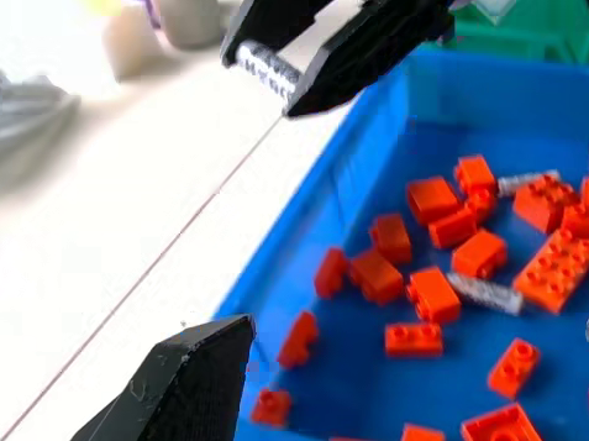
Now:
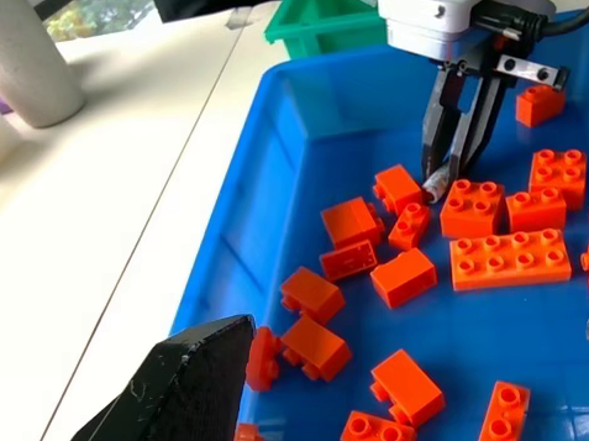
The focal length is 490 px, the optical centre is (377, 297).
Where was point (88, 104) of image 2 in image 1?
[224, 39]
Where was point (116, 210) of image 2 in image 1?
[230, 131]
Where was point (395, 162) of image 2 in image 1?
[479, 153]
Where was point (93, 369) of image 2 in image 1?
[187, 246]
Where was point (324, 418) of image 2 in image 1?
[369, 330]
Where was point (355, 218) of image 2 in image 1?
[434, 188]
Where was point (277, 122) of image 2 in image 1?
[391, 95]
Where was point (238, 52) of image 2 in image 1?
hidden
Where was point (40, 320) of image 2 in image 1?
[150, 198]
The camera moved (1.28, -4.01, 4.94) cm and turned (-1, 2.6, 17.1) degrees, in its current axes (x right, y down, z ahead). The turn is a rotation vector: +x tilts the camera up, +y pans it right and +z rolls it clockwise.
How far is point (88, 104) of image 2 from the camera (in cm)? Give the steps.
Match in image 1: (224, 39)
Lens distortion: small
With the camera's turn undone = (224, 39) rotated by (1, -2.6, -17.1) degrees = (125, 85)
Parallax in x = 125 - 88 = 37 px
Pixels from centre = 125 - 377 = -252 px
Depth = (focal length · move right - pixels from centre · move ahead) / parallax = (490 · 1.28 - (-252) · 4.94) / 37 = (627.2 - (-1244.88)) / 37 = 1872.08 / 37 = 50.6 cm
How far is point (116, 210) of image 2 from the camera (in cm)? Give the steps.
Match in image 1: (230, 131)
Lens distortion: small
With the camera's turn undone = (230, 131) rotated by (1, -2.6, -17.1) degrees = (160, 174)
Parallax in x = 160 - 116 = 44 px
Pixels from centre = 160 - 377 = -217 px
Depth = (focal length · move right - pixels from centre · move ahead) / parallax = (490 · 1.28 - (-217) · 4.94) / 44 = (627.2 - (-1071.98)) / 44 = 1699.18 / 44 = 38.6 cm
